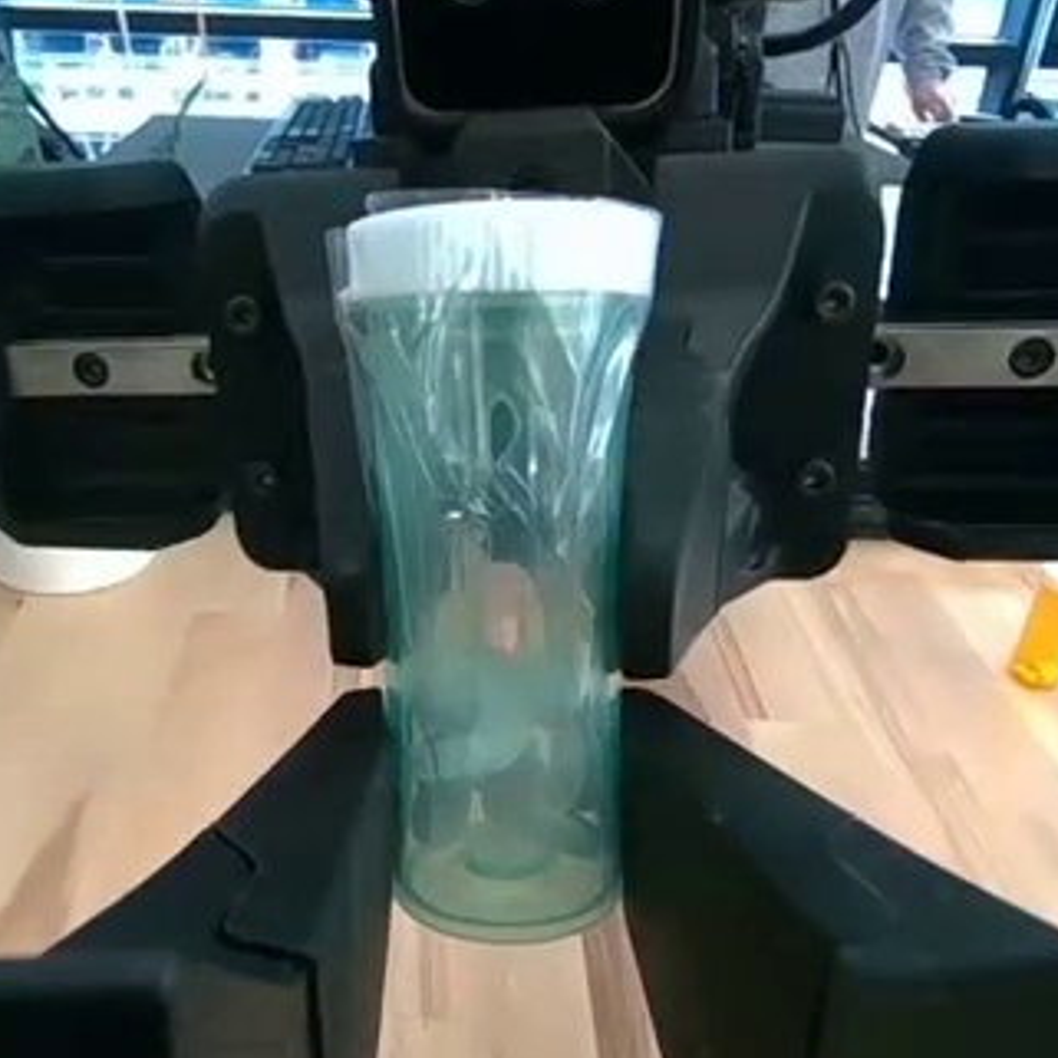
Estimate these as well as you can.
Query: What's the biggest dimension of the white cap at (522, 242)?
Result: I'd guess 2.7 centimetres.
